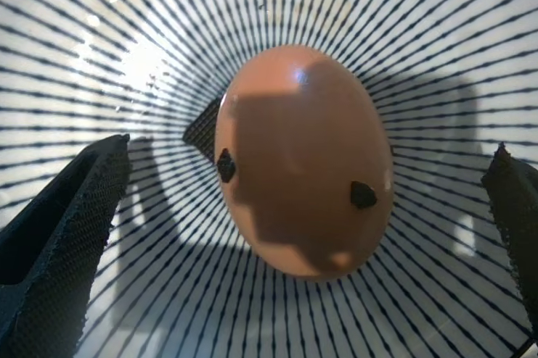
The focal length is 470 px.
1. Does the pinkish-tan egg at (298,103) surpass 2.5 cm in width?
Yes
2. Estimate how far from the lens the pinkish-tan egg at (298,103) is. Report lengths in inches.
4.0 in
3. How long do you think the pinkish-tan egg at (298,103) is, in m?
0.057 m
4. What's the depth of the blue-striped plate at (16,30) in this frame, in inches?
4.8 in
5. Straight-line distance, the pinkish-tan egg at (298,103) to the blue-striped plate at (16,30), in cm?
7.9 cm
